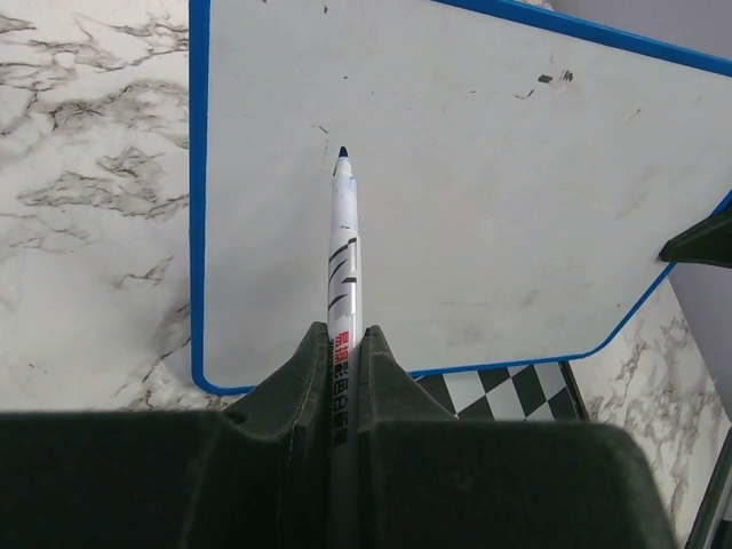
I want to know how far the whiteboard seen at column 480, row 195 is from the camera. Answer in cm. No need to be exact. About 22 centimeters.
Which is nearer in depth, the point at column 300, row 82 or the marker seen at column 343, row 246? The marker seen at column 343, row 246.
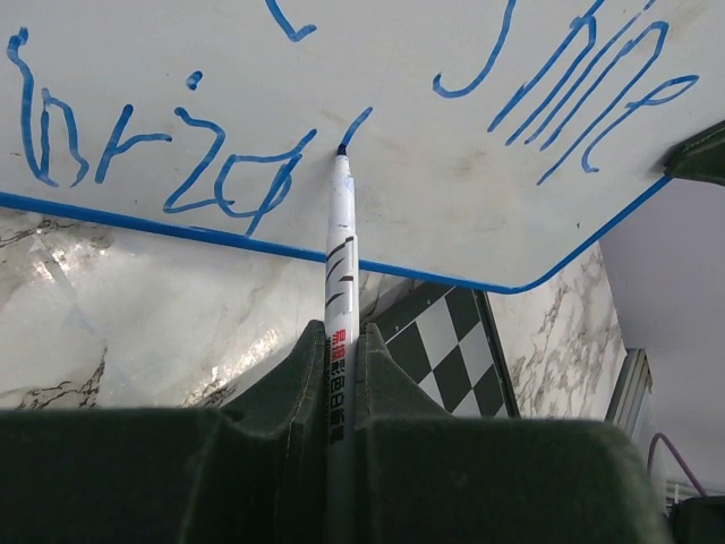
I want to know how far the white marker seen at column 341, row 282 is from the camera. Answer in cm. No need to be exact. About 13 centimeters.
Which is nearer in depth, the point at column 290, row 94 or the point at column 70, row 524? The point at column 70, row 524.
